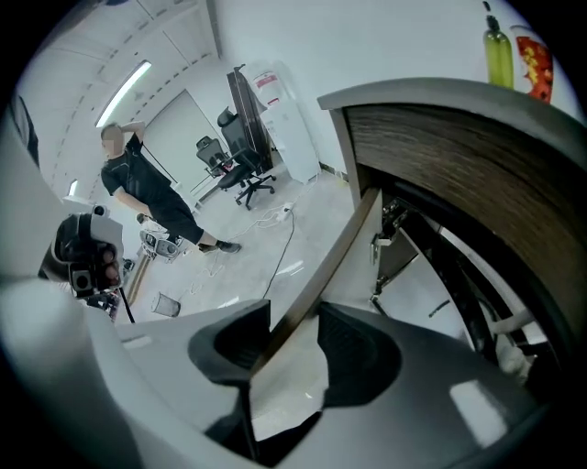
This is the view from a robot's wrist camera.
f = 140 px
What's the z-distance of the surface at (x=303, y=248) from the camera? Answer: about 96.9 cm
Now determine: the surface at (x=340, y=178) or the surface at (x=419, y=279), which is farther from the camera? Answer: the surface at (x=340, y=178)
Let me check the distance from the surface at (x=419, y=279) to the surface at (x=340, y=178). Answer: about 109.2 cm
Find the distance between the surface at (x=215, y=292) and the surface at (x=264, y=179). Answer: about 151.5 cm
